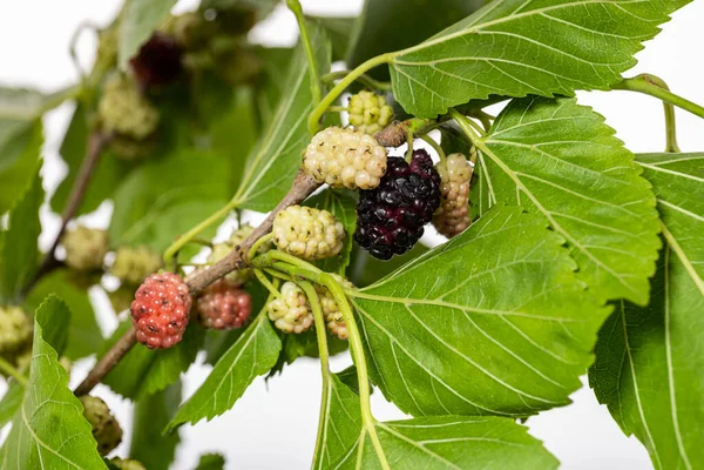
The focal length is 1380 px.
depth to the green leaf at (481,322) (centimetres): 24.2
the brown twig at (204,277) distance from the point at (532,6) (centimetres): 8.7
depth reading for the brown twig at (204,277) (centimetres): 28.5
the unripe green mulberry at (345,159) distance from lens (centimetres): 26.1
the dark red mulberry at (398,206) depth from viewpoint (centimetres): 26.3
